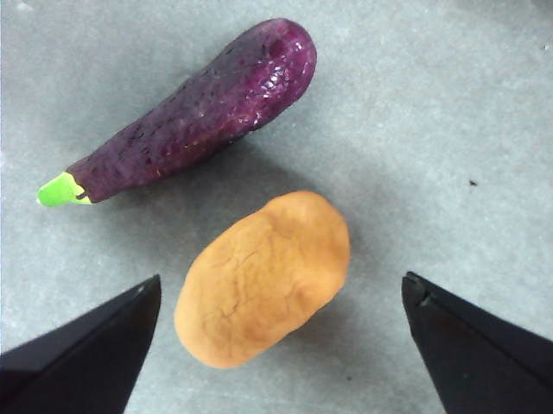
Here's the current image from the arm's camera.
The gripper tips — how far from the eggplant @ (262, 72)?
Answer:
4.3 inches
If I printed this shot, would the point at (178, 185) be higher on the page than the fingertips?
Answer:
yes
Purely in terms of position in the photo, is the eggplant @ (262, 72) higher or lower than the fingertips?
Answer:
higher
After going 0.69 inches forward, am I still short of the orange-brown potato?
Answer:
yes
